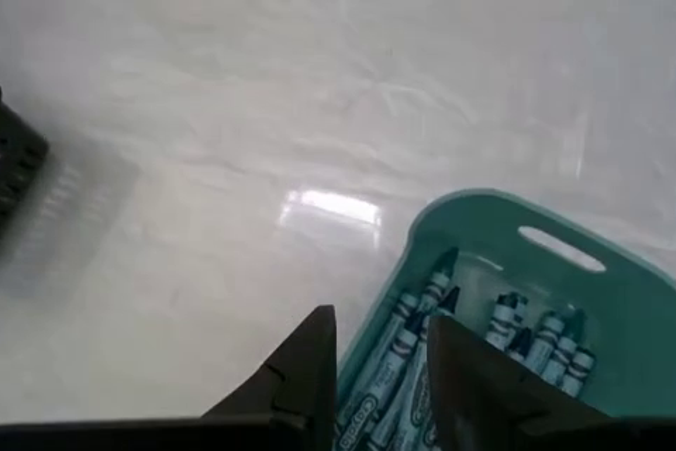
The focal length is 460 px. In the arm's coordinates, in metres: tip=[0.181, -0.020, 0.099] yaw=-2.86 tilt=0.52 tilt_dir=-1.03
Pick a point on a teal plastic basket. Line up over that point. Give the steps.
Teal plastic basket: pixel (633, 305)
Spot straight below the gripper: (396, 326)
Gap right in the picture ~ 0.087 m
Gap up in the picture ~ 0.008 m
Picture right, in the arm's axes = (cos(yaw), sin(yaw)) = (cos(-2.86), sin(-2.86)) = (-0.961, -0.278)
Picture up, in the arm's axes = (-sin(yaw), cos(yaw)) = (0.278, -0.961)
Move = gap right * picture right + gap up * picture up = 0.087 * (-0.961, -0.278) + 0.008 * (0.278, -0.961) = (-0.081, -0.032) m
Target = tip + move = (0.181, -0.020) + (-0.081, -0.032) = (0.100, -0.052) m
Length of the move = sqrt((-0.081)**2 + (-0.032)**2) = 0.087 m
Lined up before the move (within 0.02 m)? 0.087 >= 0.02, so no
